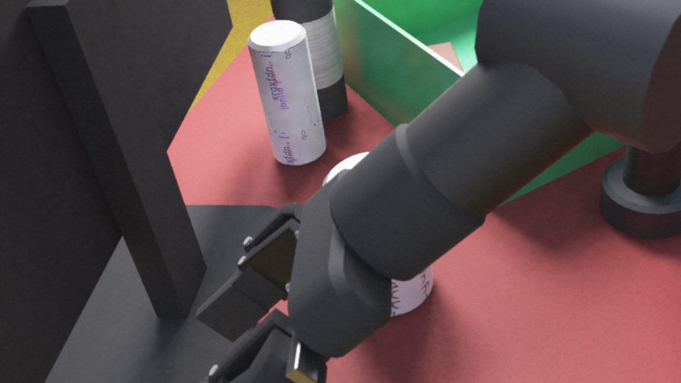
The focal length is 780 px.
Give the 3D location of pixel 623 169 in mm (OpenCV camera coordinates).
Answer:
(227, -17, 627)

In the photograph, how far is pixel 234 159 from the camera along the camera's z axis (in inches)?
30.91

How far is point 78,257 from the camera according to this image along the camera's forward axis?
507mm

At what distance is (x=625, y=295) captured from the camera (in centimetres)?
58.7

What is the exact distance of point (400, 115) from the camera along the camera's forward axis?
765 millimetres

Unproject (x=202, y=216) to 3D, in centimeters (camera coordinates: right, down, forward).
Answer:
(-12.5, 2.3, 70.7)

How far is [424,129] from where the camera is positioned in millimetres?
270

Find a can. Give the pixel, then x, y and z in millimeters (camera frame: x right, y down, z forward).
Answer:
[287,92], at (-48, -89, 704)

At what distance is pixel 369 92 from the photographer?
0.82 m

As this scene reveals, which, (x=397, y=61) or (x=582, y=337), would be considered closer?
(x=582, y=337)

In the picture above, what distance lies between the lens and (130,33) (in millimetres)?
577

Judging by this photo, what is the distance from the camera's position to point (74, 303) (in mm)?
503

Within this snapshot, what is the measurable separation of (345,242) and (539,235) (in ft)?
1.30

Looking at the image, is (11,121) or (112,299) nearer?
(11,121)

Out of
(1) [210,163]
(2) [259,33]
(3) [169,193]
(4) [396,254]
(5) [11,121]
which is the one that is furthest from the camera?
(1) [210,163]

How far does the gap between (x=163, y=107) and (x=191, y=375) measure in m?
0.21

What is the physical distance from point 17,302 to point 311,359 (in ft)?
0.78

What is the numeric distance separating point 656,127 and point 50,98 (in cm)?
36.4
